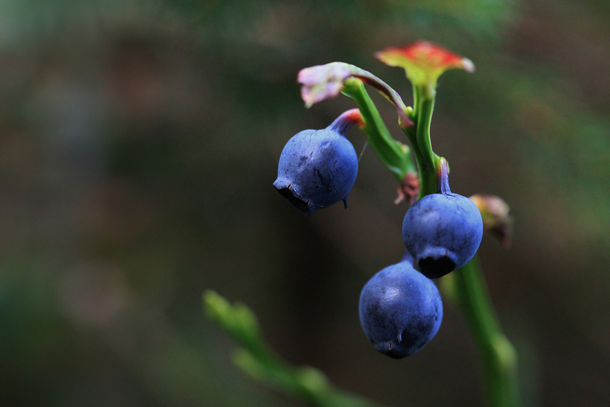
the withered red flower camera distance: 6.6 cm
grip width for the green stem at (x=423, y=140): 0.2 cm
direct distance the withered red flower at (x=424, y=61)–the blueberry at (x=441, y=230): 1.5 cm
